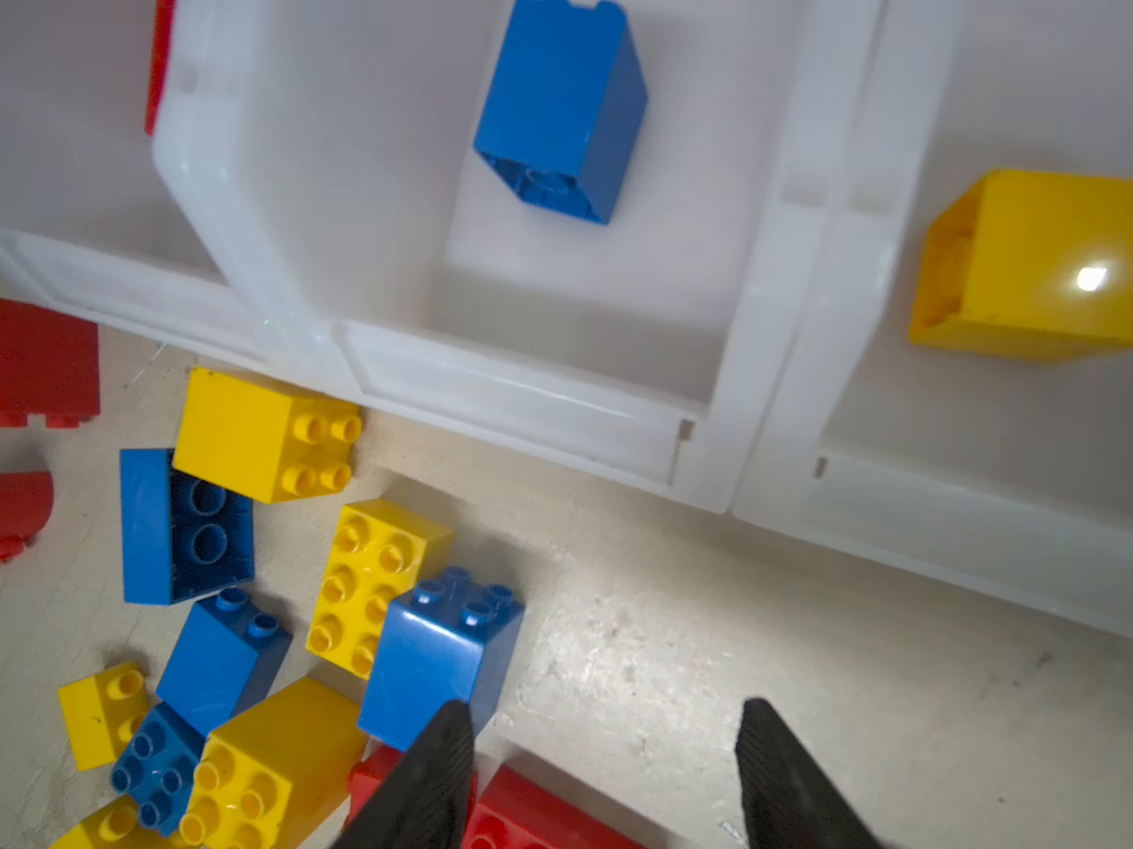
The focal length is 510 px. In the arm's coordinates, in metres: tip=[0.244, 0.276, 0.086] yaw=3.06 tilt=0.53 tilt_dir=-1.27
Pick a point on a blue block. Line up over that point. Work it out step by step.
Blue block: at (184, 519)
Where the gripper would land: (648, 616)
Offset right in the picture ≈ -0.156 m
Offset up in the picture ≈ 0.029 m
Picture right, in the arm's axes = (cos(yaw), sin(yaw)) = (cos(3.06), sin(3.06)) = (-0.997, 0.082)
Picture up, in the arm's axes = (-sin(yaw), cos(yaw)) = (-0.082, -0.997)
Move = offset right · picture right + offset up · picture up = -0.156 · (-0.997, 0.082) + 0.029 · (-0.082, -0.997) = (0.153, -0.042) m
Goal = tip + move = (0.244, 0.276) + (0.153, -0.042) = (0.397, 0.234) m
Distance to move = √(0.153² + (-0.042)²) = 0.159 m
Lined up to begin with (within 0.02 m)? 0.159 ≥ 0.02, so no
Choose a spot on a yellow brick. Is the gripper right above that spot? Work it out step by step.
Yellow brick: at (264, 438)
Where the gripper would land: (648, 616)
Offset right in the picture ≈ -0.114 m
Offset up in the picture ≈ 0.054 m
Picture right, in the arm's axes = (cos(yaw), sin(yaw)) = (cos(3.06), sin(3.06)) = (-0.997, 0.082)
Picture up, in the arm's axes = (-sin(yaw), cos(yaw)) = (-0.082, -0.997)
Move = offset right · picture right + offset up · picture up = -0.114 · (-0.997, 0.082) + 0.054 · (-0.082, -0.997) = (0.109, -0.063) m
Goal = tip + move = (0.244, 0.276) + (0.109, -0.063) = (0.353, 0.213) m
Distance to move = √(0.109² + (-0.063)²) = 0.126 m
Lined up (within 0.02 m)? 0.126 ≥ 0.02, so no
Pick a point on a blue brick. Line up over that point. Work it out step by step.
Blue brick: at (234, 642)
Where the gripper would land: (648, 616)
Offset right in the picture ≈ -0.145 m
Offset up in the picture ≈ -0.012 m
Picture right, in the arm's axes = (cos(yaw), sin(yaw)) = (cos(3.06), sin(3.06)) = (-0.997, 0.082)
Picture up, in the arm's axes = (-sin(yaw), cos(yaw)) = (-0.082, -0.997)
Move = offset right · picture right + offset up · picture up = -0.145 · (-0.997, 0.082) + (-0.012) · (-0.082, -0.997) = (0.146, 0.000) m
Goal = tip + move = (0.244, 0.276) + (0.146, 0.000) = (0.390, 0.276) m
Distance to move = √(0.146² + 0.000²) = 0.146 m
Lined up to begin with (within 0.02 m)? 0.146 ≥ 0.02, so no
